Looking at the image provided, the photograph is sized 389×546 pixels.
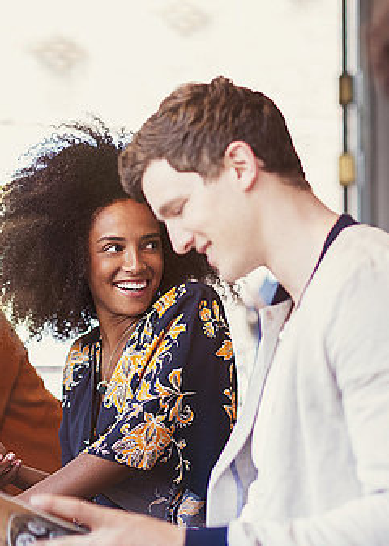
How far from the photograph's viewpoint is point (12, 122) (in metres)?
4.24

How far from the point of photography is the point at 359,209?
4824mm

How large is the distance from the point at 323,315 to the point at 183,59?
144 inches

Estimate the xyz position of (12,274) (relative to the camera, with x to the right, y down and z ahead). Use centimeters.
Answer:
(-38, 0, 223)

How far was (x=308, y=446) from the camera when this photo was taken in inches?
43.5

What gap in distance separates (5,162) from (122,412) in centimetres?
97

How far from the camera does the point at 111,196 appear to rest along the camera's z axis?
6.58ft

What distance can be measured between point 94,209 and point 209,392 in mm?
468

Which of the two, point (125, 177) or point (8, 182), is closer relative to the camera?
point (125, 177)

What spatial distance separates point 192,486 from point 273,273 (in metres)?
0.57

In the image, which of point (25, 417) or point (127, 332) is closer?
point (127, 332)

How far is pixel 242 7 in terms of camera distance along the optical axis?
4671 millimetres

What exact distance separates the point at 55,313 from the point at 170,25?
107 inches

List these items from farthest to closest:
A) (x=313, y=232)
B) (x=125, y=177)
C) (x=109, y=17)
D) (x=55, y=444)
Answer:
1. (x=109, y=17)
2. (x=55, y=444)
3. (x=125, y=177)
4. (x=313, y=232)

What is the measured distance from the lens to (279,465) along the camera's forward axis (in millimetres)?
1127

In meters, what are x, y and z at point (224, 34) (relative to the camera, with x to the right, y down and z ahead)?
(0.13, -1.04, 4.65)

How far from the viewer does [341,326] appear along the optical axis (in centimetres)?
106

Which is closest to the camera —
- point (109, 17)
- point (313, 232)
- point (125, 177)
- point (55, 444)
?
point (313, 232)

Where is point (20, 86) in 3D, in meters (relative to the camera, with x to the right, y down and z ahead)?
(-0.71, -0.76, 4.33)

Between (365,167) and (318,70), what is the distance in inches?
19.0

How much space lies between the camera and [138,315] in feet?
6.33

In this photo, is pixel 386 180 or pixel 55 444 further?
pixel 386 180

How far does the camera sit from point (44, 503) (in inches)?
40.2
